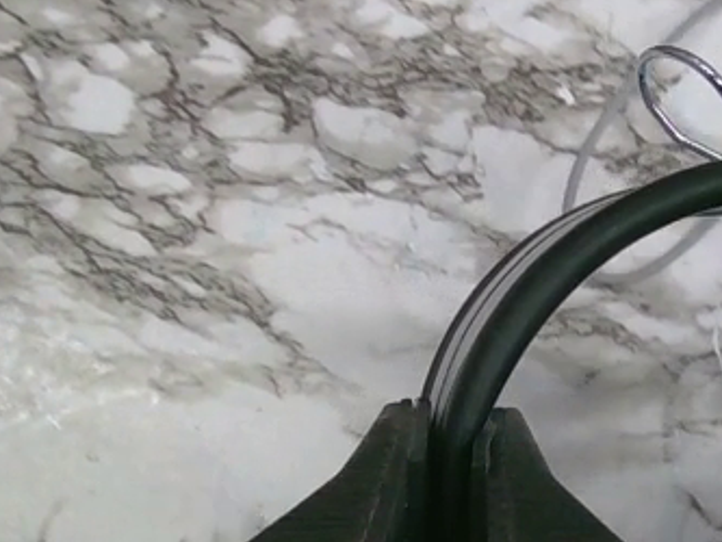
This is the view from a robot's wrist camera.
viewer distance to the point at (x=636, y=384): 313 millimeters
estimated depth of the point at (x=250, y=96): 318 millimeters
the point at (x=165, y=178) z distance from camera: 307 millimeters
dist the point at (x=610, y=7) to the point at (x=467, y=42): 67 millimeters
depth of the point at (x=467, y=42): 336 millimeters
